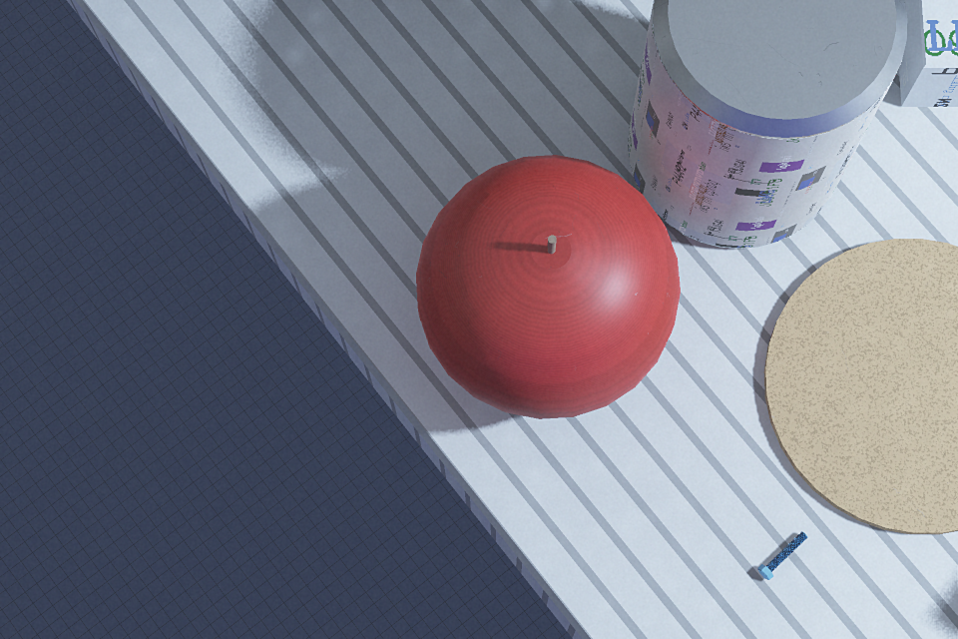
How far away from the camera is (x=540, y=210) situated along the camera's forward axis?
53.7cm

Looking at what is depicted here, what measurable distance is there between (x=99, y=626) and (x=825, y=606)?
0.907 meters

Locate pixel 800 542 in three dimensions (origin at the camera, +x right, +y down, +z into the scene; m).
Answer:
(0.105, 0.073, 0.582)

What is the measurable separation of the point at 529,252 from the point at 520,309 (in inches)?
0.68

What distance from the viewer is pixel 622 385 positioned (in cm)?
55.2

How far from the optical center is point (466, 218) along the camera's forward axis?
21.43 inches

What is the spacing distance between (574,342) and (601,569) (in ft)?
0.299

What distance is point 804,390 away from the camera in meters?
0.594

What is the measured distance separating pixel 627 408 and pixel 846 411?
7.3 centimetres

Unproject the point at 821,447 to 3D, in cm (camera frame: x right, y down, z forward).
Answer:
(11.3, 4.2, 58.9)

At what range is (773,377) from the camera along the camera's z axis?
0.596 m

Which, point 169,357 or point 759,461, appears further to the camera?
point 169,357

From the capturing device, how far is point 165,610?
1380 millimetres

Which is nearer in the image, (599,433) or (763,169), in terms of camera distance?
(763,169)

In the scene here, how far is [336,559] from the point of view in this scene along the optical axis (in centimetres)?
139.0

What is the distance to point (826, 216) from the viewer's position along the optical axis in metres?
0.615

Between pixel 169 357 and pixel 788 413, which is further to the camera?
pixel 169 357

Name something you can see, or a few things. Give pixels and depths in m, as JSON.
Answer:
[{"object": "bolt", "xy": [781, 556], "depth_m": 0.580}]
